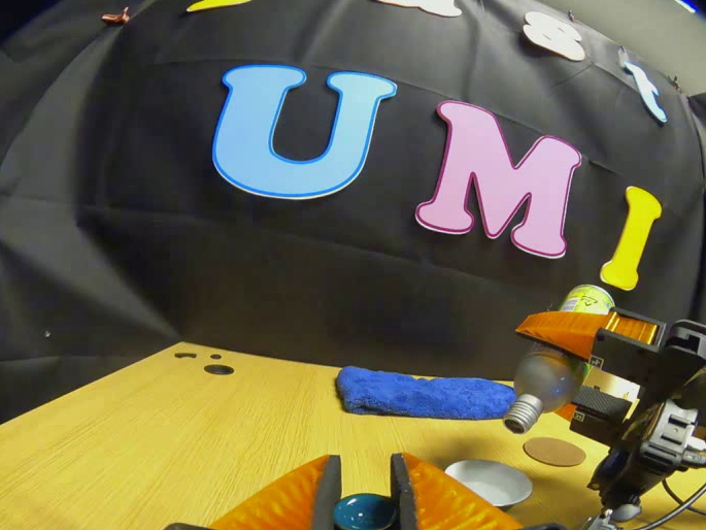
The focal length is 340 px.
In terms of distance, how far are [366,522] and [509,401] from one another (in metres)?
0.526

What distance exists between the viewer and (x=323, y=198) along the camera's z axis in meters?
0.587

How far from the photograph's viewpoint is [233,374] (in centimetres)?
52.2

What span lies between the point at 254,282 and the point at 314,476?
53.5 cm

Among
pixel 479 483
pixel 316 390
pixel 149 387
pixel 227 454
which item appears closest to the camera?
pixel 479 483

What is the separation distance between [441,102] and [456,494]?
0.708 metres

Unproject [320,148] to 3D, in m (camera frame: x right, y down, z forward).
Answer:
(-0.060, -0.241, 0.567)

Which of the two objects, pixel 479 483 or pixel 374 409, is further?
pixel 374 409

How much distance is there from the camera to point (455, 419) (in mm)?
445

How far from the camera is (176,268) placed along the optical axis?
1.892ft

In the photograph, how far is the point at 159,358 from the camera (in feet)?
1.724

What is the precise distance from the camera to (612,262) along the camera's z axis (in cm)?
63.7

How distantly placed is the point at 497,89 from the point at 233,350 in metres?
0.874

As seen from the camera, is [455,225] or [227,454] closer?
[227,454]

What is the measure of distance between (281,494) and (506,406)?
20.43 inches

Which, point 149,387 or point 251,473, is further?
point 149,387

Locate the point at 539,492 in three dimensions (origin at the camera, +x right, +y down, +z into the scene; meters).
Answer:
(0.197, 0.260, 0.223)

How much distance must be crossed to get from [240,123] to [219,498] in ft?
2.062

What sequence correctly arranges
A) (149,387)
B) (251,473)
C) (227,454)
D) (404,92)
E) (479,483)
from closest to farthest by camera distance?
(479,483) → (251,473) → (227,454) → (149,387) → (404,92)

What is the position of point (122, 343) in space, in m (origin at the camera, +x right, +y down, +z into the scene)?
(-0.480, 0.162, 0.542)

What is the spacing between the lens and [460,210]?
1.985 feet

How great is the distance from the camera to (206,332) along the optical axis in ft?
2.058

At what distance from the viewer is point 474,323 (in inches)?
25.12
